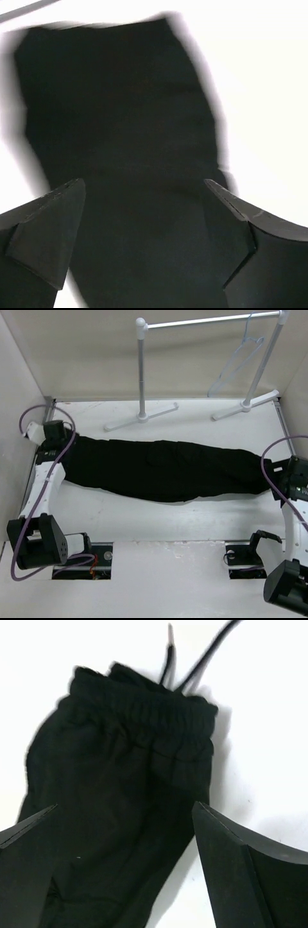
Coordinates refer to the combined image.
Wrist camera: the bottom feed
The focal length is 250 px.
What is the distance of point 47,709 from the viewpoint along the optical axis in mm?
322

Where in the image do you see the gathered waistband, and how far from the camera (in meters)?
[155, 717], 0.211 meters

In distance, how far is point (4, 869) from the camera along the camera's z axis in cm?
8.0

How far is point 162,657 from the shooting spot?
0.233m

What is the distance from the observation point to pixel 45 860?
116 mm

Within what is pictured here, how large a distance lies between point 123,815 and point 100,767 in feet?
0.161

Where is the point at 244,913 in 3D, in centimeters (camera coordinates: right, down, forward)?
(2.9, 4.5, 8.2)

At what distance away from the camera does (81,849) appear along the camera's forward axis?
0.255 metres

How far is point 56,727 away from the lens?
0.237 metres

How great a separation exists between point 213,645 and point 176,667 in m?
0.036

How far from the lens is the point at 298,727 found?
198 mm

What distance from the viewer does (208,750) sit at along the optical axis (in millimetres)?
212

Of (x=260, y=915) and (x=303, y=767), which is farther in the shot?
(x=303, y=767)

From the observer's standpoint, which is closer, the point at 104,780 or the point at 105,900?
the point at 104,780

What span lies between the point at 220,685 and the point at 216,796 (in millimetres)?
99

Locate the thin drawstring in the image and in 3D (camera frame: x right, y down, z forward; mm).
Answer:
(169, 655), at (13, -106, 228)

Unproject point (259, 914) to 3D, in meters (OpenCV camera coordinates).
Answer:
(0.030, 0.040, 0.073)

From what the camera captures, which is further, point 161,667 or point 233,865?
point 161,667

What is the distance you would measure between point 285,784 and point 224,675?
4.02 inches
